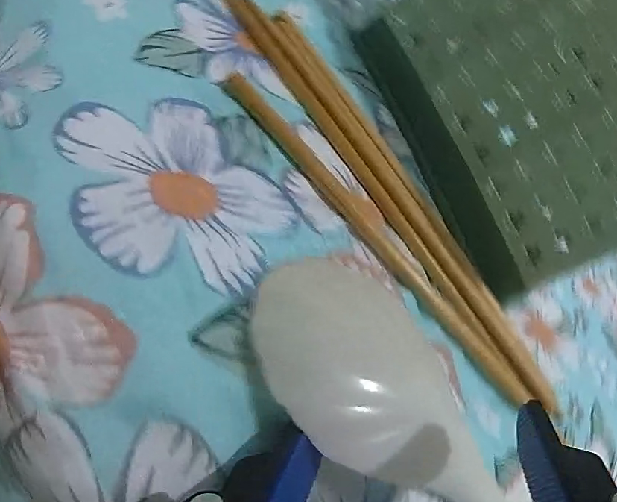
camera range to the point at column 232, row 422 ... 0.10m
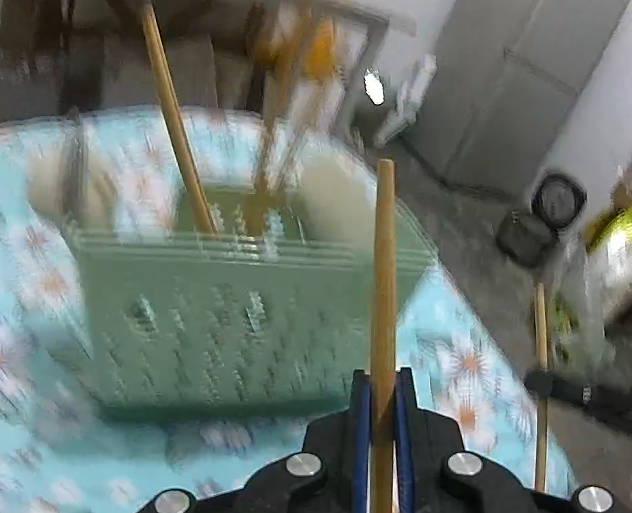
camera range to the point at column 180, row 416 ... 0.25m
